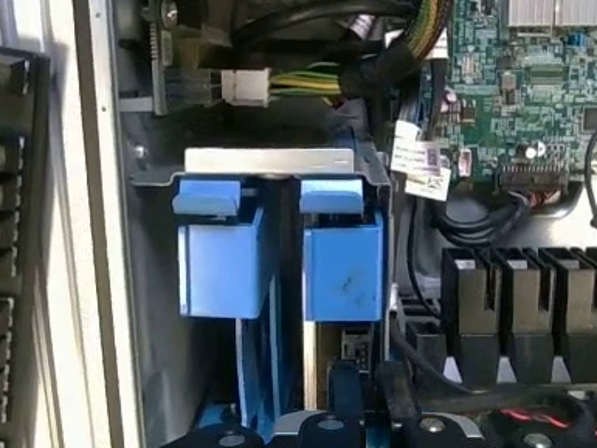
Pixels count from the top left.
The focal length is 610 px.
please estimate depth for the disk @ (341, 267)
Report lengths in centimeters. 16.6
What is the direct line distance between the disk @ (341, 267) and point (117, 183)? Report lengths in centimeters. 6.2
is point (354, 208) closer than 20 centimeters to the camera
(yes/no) yes
